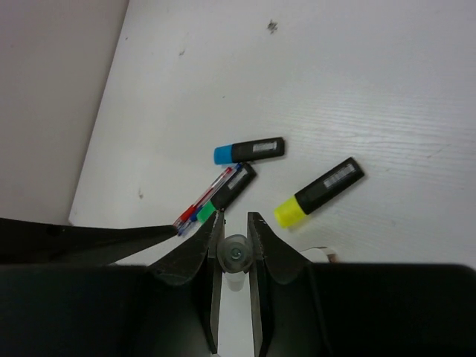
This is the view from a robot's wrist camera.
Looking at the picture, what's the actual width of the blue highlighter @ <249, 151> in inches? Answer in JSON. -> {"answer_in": 1.1}
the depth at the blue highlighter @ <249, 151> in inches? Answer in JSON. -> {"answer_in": 14.7}
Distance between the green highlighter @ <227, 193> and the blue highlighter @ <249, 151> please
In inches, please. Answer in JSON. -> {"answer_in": 2.5}
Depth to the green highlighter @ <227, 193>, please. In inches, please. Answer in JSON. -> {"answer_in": 15.1}
